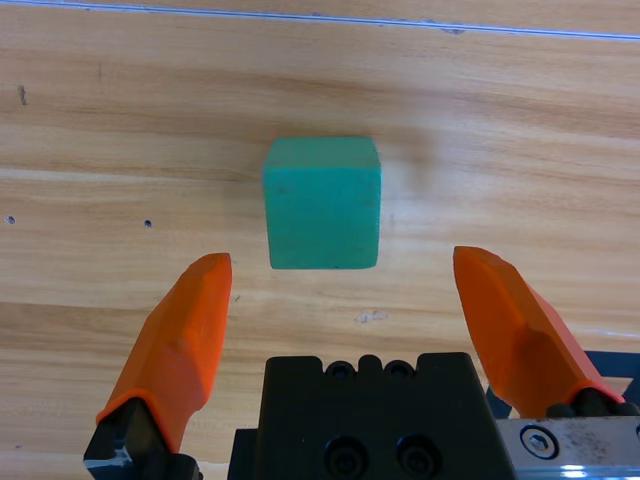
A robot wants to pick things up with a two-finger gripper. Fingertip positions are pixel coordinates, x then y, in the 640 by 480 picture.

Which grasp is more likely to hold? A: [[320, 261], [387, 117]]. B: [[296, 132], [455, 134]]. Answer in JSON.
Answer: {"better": "A", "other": "finger_hits_object"}

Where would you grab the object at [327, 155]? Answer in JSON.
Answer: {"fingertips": [[250, 190], [397, 190]]}

